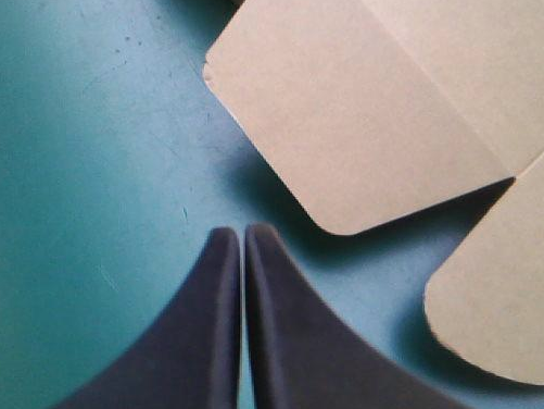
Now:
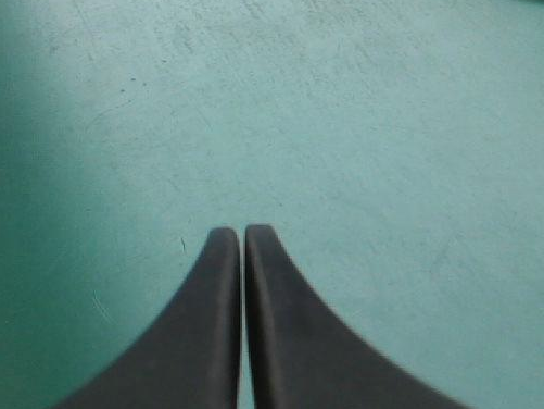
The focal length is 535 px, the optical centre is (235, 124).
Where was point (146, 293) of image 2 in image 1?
[150, 262]
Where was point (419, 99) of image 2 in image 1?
hidden
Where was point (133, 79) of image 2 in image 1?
[127, 38]
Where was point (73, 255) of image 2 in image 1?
[77, 225]
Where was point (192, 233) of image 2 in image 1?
[193, 201]
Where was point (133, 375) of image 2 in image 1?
on the gripper
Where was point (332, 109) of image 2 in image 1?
hidden
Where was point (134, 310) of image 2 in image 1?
[139, 279]
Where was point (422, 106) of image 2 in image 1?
hidden
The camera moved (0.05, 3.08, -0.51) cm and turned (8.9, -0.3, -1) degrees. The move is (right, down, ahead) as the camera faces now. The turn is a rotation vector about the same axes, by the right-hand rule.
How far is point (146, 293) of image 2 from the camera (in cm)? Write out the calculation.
In image 1: (150, 262)
Lens distortion: small
Without the rotation = (150, 262) rotated by (-8.9, 0.3, 1) degrees = (145, 353)
Disparity in y = 353 − 293 = 60 px
Pixels from centre = 353 − 124 = 229 px
Depth = (focal length × move down − pixels from centre × move ahead) ÷ disparity = (535 × 3.08 − 229 × (-0.51)) ÷ 60 = (1647.8 − (-116.79)) ÷ 60 = 1764.59 ÷ 60 = 29.4 cm
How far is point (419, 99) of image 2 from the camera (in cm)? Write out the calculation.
In image 1: hidden, so can't triangulate
Depth by eye ≈ 39.0 cm
